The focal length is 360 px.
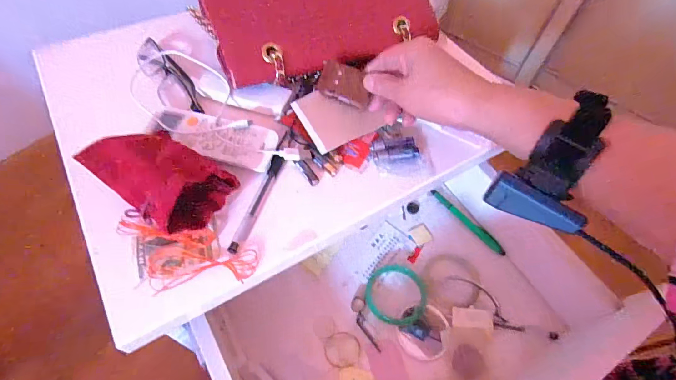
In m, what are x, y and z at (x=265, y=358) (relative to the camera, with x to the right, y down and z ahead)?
(-0.082, 0.189, 0.410)

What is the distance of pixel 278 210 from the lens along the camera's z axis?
0.335 metres

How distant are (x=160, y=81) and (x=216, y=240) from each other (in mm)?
211

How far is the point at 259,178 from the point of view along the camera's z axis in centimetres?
34.4

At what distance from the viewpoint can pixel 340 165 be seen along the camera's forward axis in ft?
1.206

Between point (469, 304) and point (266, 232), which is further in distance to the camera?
point (469, 304)

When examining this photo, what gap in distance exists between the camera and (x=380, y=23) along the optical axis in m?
0.435

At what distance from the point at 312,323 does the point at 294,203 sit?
0.175 m

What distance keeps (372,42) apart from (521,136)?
0.234 meters

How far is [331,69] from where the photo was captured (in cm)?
37.3

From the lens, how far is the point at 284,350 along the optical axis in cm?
41.8

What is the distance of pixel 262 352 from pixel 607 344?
1.240ft

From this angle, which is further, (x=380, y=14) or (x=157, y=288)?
(x=380, y=14)

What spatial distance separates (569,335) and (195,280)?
0.424m

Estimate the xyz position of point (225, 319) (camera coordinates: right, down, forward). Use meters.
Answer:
(-0.130, 0.150, 0.421)

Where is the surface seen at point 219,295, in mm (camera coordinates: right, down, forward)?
(-93, 83, 287)

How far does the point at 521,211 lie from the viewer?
29.0cm

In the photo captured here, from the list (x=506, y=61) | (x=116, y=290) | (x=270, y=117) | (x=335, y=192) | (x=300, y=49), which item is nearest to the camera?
(x=116, y=290)

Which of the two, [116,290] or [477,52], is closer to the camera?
[116,290]

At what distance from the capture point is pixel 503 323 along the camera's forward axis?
444mm

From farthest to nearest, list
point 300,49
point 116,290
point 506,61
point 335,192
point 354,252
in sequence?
point 506,61, point 354,252, point 300,49, point 335,192, point 116,290

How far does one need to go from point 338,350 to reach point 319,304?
0.056 m

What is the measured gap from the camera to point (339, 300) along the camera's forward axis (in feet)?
1.481
